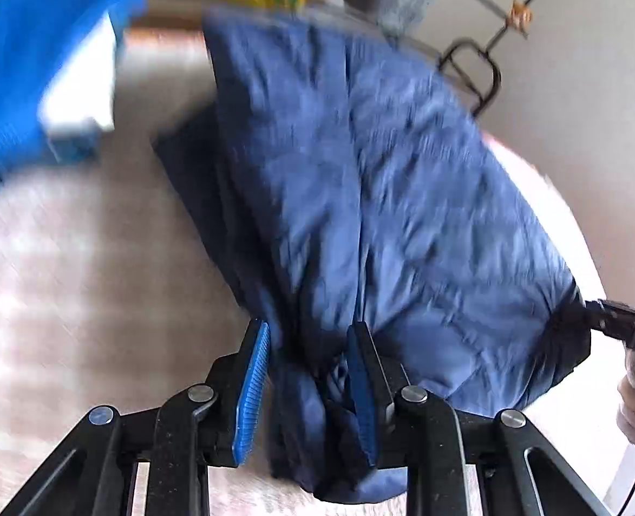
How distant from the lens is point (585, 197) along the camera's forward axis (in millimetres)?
1081

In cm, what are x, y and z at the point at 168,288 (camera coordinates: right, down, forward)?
(-8.8, 1.8, 18.4)

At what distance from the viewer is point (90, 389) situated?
5.46 inches

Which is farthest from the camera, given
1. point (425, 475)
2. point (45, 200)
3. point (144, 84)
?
point (144, 84)

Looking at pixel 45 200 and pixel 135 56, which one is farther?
pixel 135 56

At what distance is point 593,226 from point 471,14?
3.406ft

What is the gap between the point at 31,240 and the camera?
15.7 cm

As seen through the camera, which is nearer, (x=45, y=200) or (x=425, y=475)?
(x=425, y=475)

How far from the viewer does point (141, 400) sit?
0.485ft

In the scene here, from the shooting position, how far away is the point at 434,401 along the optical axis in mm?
73

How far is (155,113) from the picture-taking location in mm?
240

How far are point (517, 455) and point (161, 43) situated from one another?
1.402 ft

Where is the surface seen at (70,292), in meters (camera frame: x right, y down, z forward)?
(-0.144, 0.022, 0.156)

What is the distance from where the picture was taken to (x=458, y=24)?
1.090m

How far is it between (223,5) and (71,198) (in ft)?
2.345

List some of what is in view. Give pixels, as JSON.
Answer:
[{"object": "navy quilted puffer jacket", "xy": [375, 185]}]

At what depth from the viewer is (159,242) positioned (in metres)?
0.194

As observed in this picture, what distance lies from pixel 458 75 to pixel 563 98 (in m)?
0.526
